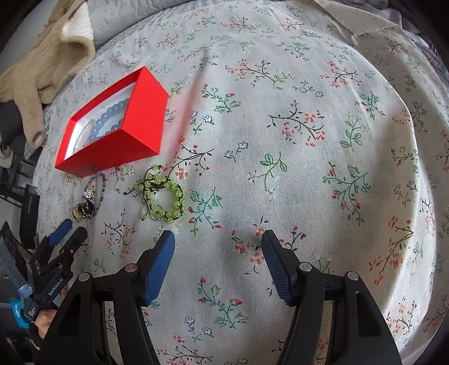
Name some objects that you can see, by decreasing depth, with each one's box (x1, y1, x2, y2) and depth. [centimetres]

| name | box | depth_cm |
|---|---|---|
| blue bead bracelet | [87, 99, 130, 144] | 16.2 |
| green bead bracelet | [135, 165, 185, 223] | 15.9 |
| red box | [55, 67, 168, 177] | 12.2 |

